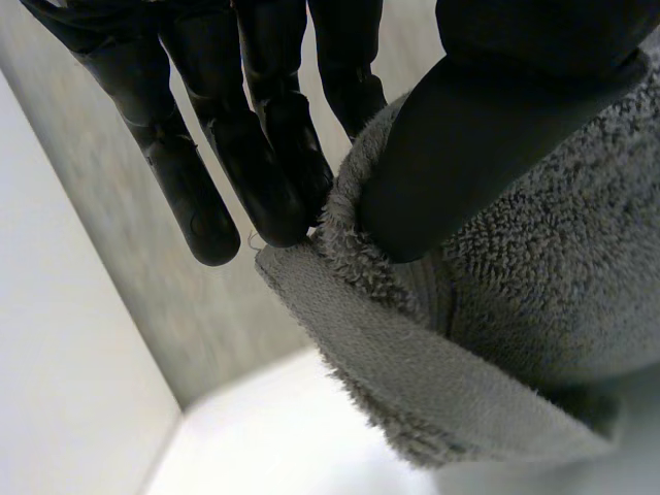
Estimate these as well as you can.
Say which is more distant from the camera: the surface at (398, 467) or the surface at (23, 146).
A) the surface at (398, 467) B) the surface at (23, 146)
B)

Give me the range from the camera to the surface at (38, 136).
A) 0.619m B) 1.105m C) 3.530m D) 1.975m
A)

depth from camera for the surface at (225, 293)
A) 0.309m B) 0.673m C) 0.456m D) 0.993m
B)

